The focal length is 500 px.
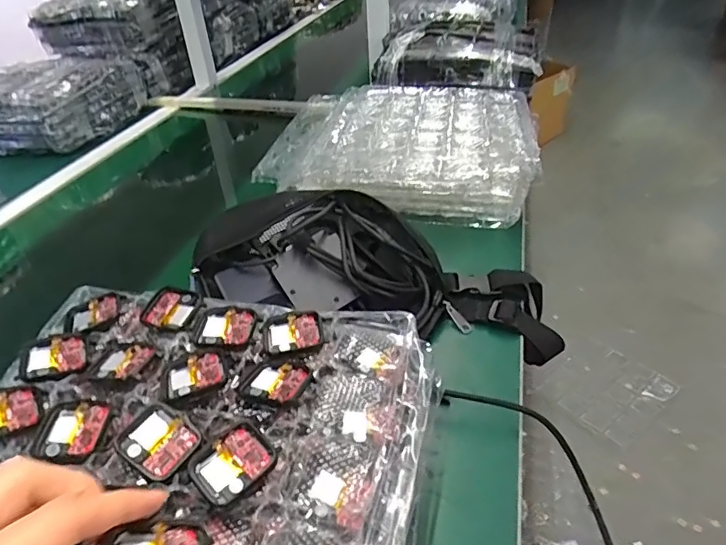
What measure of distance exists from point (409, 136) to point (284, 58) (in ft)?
4.27

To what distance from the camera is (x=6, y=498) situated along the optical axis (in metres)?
0.19

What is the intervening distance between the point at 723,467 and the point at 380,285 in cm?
109.4

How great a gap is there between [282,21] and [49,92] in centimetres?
101.6

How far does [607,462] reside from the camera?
1.13 meters

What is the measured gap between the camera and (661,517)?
1.05m

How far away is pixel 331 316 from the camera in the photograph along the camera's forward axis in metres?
0.38

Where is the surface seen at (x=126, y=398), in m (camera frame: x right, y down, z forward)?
(-0.153, 0.081, 0.327)

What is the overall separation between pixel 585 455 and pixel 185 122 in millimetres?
1230

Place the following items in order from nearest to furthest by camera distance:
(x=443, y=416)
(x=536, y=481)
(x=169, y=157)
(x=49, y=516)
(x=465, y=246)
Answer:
(x=49, y=516) < (x=443, y=416) < (x=465, y=246) < (x=536, y=481) < (x=169, y=157)

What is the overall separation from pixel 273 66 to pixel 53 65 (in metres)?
0.83

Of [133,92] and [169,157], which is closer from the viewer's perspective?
[133,92]

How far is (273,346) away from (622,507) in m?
1.02

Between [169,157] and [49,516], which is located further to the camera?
[169,157]

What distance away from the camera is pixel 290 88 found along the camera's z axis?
194.1 centimetres

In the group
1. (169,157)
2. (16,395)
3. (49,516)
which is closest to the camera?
(49,516)

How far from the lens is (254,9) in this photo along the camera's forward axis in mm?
1578

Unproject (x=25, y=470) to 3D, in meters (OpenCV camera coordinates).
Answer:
(-0.133, 0.078, 0.199)

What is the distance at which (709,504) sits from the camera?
3.488 ft

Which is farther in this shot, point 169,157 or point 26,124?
point 169,157

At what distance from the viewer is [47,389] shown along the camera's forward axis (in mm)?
337

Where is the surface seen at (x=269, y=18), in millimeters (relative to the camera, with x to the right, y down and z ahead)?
(-308, -831, 1655)

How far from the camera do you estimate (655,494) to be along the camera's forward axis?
108.0cm
